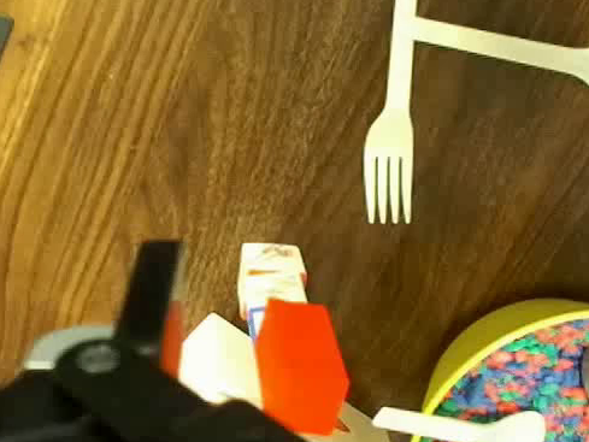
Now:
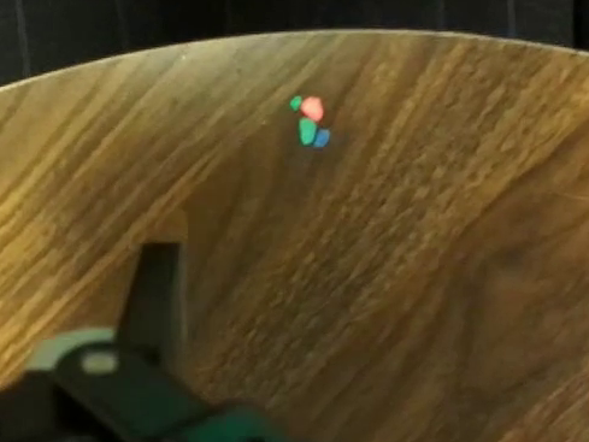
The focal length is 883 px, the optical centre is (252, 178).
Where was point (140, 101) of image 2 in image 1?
out of view
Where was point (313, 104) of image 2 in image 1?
out of view
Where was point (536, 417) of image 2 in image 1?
out of view
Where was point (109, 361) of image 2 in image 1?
on the gripper
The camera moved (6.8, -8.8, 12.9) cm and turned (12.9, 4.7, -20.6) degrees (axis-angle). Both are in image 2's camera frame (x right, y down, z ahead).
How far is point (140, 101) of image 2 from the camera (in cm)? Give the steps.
Match in image 1: out of view, so can't triangulate
Depth by eye ≈ 28.4 cm
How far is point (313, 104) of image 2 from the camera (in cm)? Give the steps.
Match in image 1: out of view, so can't triangulate
Depth by eye ≈ 28.8 cm
